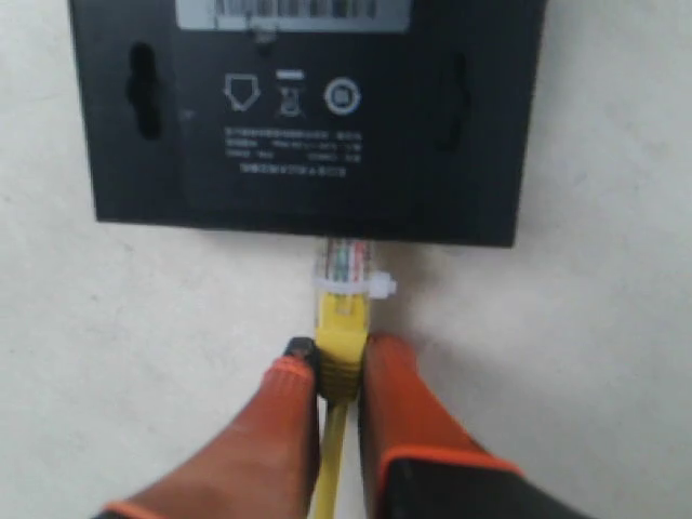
Input: how far away is the spot at (222, 424) from the camera in this shot
(in cm) Use a full sentence.
Output: The camera sees the spot at (222, 424) at a depth of 14.8cm.
Input: Which object lies further away from the lens, the spot at (213, 280) or the spot at (96, 72)? Use a full sentence.
Output: As for the spot at (213, 280) and the spot at (96, 72), the farther away is the spot at (213, 280).
Input: How far is it from the spot at (222, 424) over to the spot at (25, 258) in cm? Use a full sentence.
Output: The estimated distance from the spot at (25, 258) to the spot at (222, 424) is 6.9cm.
Input: Which one is closer up, the spot at (183, 109) or the spot at (65, 500)? Use a full sentence.
Output: Between the spot at (183, 109) and the spot at (65, 500), the one that comes first in depth is the spot at (183, 109).
Input: What depth would a depth sensor at the camera report for the spot at (25, 258) in cm? Use a full sentence.
Output: In camera coordinates, the spot at (25, 258) has a depth of 14.3cm.
